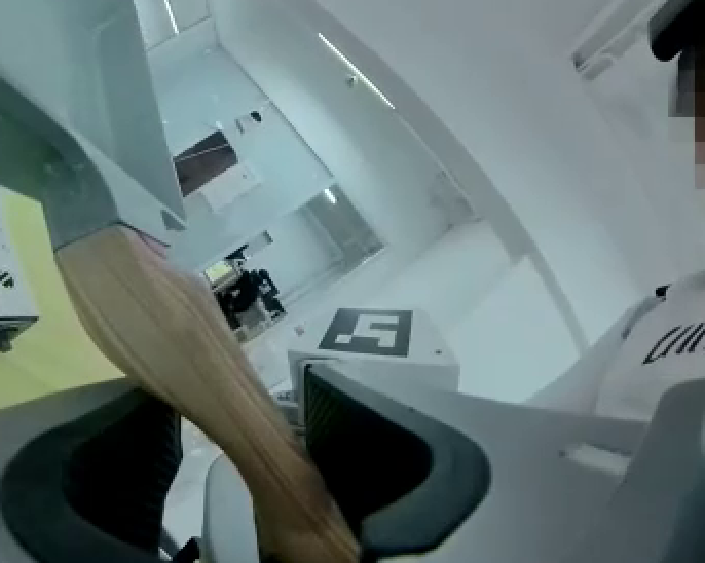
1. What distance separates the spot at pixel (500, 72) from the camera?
1.59 meters.
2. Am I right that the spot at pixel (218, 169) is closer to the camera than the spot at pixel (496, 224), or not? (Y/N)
Y.
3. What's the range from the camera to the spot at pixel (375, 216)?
3.49 meters.
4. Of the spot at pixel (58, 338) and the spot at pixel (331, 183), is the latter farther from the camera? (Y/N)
Y.
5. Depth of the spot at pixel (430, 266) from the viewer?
2.96 meters.
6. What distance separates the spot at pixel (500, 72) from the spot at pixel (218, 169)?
1.68 meters.
